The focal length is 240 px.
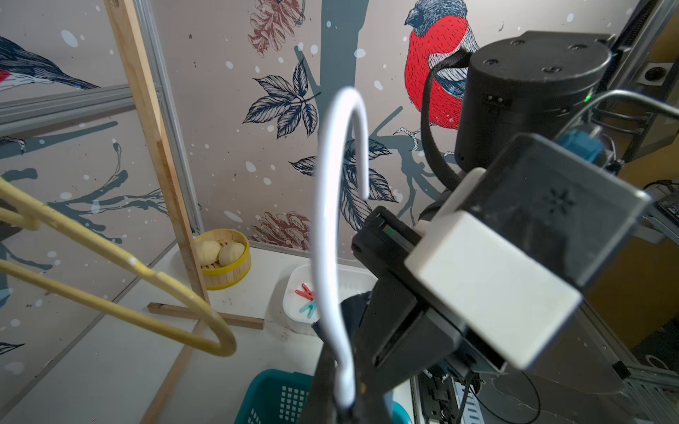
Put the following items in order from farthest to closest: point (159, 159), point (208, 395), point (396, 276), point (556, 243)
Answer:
point (208, 395), point (159, 159), point (396, 276), point (556, 243)

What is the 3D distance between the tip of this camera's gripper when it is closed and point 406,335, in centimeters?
4.2

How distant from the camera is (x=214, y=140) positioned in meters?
0.681

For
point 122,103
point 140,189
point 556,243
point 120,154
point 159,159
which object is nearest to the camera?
point 556,243

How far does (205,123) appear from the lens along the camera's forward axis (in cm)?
65.8

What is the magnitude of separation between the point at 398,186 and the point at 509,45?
21.68 inches

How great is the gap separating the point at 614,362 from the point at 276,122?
3.375 feet

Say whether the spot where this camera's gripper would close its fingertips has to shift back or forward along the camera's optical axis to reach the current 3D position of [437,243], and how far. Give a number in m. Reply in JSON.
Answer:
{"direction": "back", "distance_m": 0.032}

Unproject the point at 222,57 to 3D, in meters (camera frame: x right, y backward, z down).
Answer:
(-0.275, -0.568, -0.335)

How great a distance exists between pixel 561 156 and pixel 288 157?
2.173 feet

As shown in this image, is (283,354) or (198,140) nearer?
(283,354)

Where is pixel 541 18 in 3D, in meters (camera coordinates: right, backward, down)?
(0.397, -0.463, -0.344)

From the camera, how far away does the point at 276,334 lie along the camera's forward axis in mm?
555

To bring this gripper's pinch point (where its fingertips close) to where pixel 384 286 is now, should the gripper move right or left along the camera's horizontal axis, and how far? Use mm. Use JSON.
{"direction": "right", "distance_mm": 25}

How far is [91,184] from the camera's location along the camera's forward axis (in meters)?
0.538

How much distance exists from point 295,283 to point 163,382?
0.307 m

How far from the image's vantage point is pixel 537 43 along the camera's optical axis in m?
0.134

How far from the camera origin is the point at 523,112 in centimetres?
11.8

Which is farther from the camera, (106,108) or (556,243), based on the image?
(106,108)

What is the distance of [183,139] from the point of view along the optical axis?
690 millimetres

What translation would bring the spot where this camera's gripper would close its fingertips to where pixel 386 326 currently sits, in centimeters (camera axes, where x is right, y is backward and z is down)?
(2.4, -2.6, 0.6)

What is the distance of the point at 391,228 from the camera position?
0.457ft

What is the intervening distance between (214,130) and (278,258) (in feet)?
1.289

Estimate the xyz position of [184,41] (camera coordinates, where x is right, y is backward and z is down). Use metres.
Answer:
(-0.361, -0.561, -0.365)

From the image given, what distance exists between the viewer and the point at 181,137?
68.7 centimetres

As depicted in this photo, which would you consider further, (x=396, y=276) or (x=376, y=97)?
(x=376, y=97)

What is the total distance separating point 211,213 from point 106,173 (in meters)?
0.298
